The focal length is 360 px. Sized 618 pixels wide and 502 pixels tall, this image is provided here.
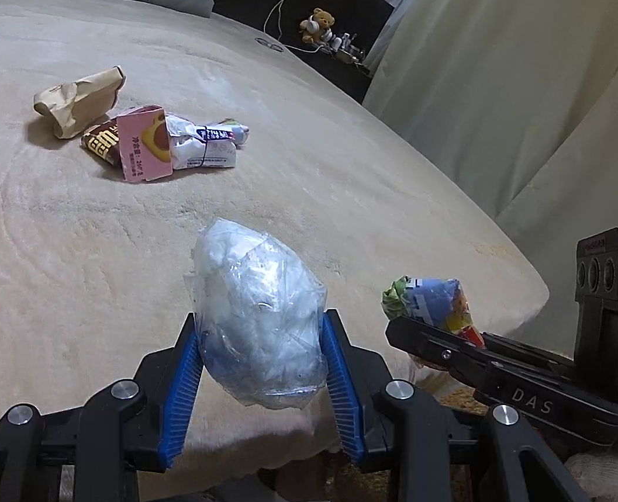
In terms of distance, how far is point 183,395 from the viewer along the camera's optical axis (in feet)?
0.273

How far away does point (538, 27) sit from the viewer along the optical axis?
1.173 metres

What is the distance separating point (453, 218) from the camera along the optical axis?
2.279ft

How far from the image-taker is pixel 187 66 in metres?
0.538

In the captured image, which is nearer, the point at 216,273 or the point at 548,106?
the point at 216,273

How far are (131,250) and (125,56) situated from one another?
0.411 meters

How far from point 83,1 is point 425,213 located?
1.113m

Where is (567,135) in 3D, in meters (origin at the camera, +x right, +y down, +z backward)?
(1.052, -0.436, -1.119)

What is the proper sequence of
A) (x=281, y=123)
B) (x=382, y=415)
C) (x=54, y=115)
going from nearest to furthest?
(x=382, y=415)
(x=54, y=115)
(x=281, y=123)

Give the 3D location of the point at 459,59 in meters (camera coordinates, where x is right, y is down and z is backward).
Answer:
(0.806, -0.962, -1.563)

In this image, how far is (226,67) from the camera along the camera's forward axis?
2.074 ft

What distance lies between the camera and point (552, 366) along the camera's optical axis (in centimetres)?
17.6

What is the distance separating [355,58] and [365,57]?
263 millimetres

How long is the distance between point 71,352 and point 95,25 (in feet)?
2.258

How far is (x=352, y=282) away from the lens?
34.5cm

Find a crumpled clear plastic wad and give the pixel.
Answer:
[258,318]

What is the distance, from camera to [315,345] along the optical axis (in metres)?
0.108

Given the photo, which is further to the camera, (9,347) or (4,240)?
(4,240)
